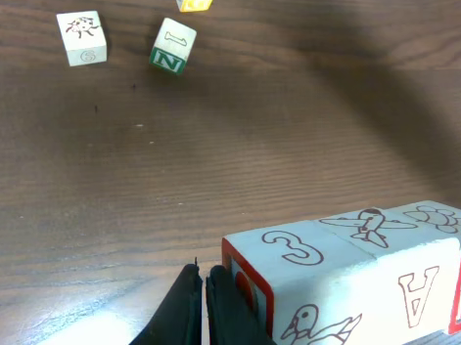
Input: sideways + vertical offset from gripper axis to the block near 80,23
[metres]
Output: To line the gripper up with the block near 80,23 in its own frame, it should move 0.096 metres to the left and 0.066 metres up.
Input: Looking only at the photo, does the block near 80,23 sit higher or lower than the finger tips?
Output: In the photo, the block near 80,23 appears higher than the finger tips.
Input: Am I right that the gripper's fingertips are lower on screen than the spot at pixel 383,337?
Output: No.
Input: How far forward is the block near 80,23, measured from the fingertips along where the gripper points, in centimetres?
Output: The fingertips would draw level with the block near 80,23 after a forward move of 19.4 centimetres.
